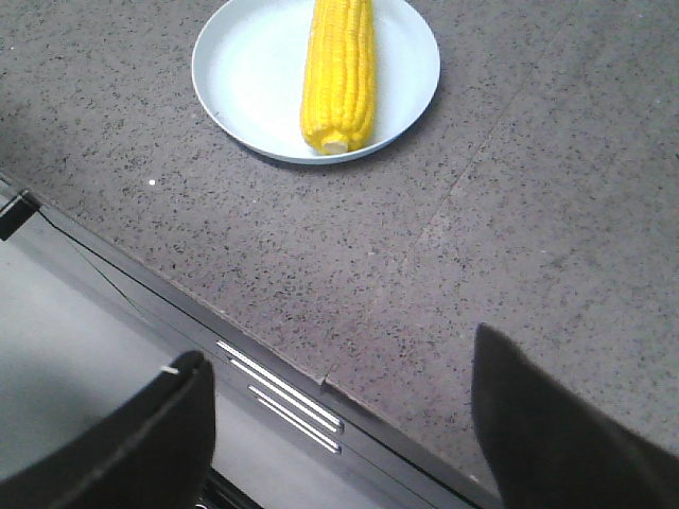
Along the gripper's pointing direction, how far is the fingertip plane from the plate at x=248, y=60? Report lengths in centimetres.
33.8

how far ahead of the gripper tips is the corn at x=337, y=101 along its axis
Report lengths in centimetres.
25.4

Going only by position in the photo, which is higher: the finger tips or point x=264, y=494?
The finger tips

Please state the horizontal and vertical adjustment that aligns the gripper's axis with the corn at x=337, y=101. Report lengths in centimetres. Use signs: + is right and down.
[-0.4, -3.7]

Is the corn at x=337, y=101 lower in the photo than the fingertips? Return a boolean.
False

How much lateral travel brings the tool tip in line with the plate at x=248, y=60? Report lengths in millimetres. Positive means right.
-74

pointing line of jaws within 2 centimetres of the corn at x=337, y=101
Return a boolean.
False

